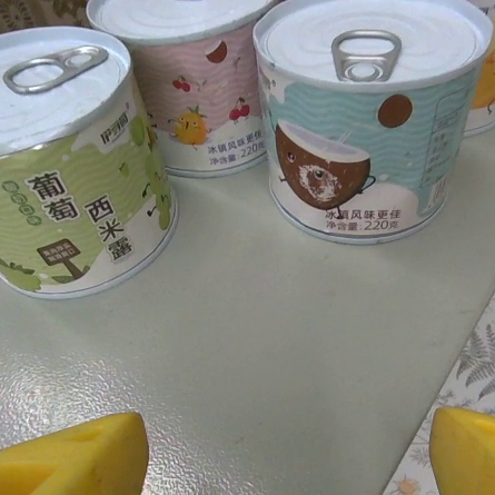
The pink cherry can near [197, 100] is positioned to the gripper's left.
Aligning the fingers with the green-labelled can near [47, 167], as seen in the wrist camera, takes a vertical move of 0.047 metres up.
Along the tool axis, the coconut can near [369, 134] sits beyond the tool tip by 0.062 metres.
Getting the TCP in line with the coconut can near [369, 134] takes 0.025 metres to the right and 0.053 metres up.
